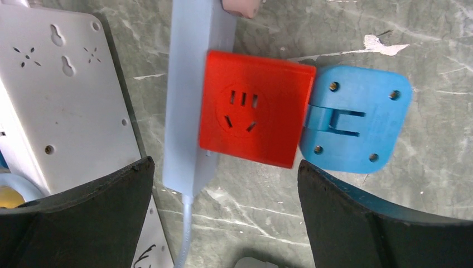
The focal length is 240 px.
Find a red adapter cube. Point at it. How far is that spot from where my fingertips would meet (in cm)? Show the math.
Where the fingertips would meet: pixel (225, 163), depth ≈ 14.9 cm
Red adapter cube: pixel (256, 87), depth ≈ 12.9 cm
Forward = object depth - fingertip depth = 12.9 - 14.9 = -2.0 cm
Right of the fingertips ≈ 1.7 cm
Down from the fingertips ≈ -4.3 cm
Distance = √(forward² + right² + down²) = √((-2.0)² + 1.7² + (-4.3)²) = 5.0 cm
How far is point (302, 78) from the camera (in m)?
0.12
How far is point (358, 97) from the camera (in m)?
0.14
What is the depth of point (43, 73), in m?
0.14
